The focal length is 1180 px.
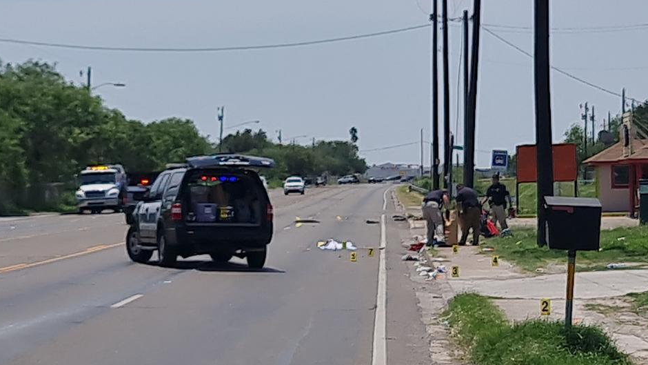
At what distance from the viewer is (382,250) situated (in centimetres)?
3171

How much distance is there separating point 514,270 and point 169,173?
7202mm

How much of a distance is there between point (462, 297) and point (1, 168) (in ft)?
153

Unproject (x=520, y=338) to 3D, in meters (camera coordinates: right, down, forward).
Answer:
(1.96, 1.55, 11.78)

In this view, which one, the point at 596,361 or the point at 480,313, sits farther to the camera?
the point at 480,313

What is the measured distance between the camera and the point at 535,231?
109 feet

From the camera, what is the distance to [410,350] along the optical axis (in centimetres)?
1310

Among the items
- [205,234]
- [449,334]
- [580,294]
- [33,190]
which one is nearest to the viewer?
[449,334]

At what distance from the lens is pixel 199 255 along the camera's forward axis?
86.4 feet

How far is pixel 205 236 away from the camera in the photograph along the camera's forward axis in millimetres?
22950

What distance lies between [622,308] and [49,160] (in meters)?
55.2

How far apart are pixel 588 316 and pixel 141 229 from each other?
12.0m

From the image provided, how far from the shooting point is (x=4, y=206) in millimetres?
61417

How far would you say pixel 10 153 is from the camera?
59960 mm

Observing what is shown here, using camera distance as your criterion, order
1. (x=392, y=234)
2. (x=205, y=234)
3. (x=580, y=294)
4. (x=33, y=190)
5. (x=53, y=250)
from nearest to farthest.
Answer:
(x=580, y=294) → (x=205, y=234) → (x=53, y=250) → (x=392, y=234) → (x=33, y=190)

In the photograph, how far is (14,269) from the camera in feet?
74.3

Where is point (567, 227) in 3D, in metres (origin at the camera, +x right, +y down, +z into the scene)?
(2.23, 0.41, 10.88)

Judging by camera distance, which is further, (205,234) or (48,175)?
(48,175)

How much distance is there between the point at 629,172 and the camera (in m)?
47.4

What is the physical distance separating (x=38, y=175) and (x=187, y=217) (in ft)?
151

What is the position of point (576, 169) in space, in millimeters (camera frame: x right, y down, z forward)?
(7784, -404, 36450)

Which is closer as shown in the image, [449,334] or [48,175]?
[449,334]

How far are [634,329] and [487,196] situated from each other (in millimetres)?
20583
